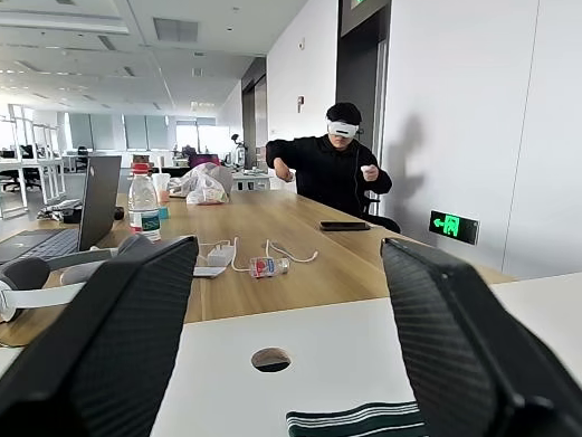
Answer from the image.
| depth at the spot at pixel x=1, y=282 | 0.45 m. |
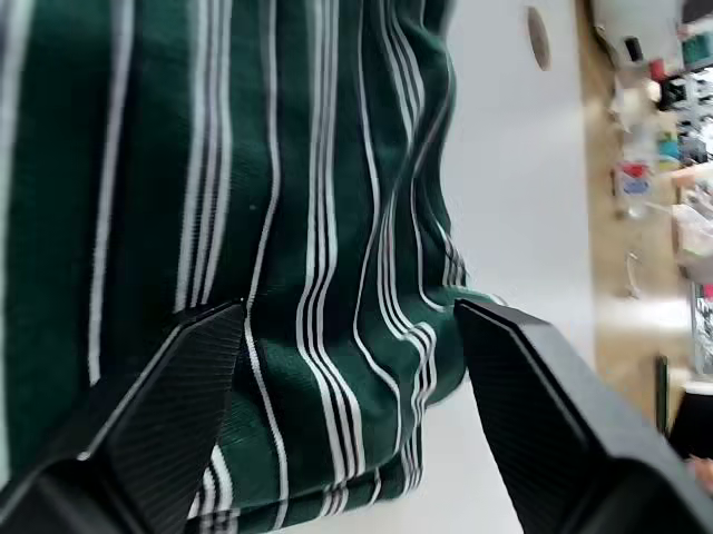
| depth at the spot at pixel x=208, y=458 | 0.08 m. |
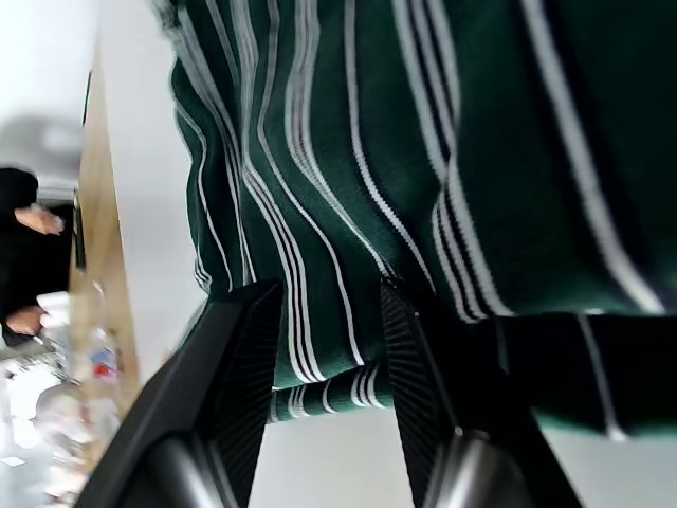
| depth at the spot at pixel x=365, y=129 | 0.09 m. |
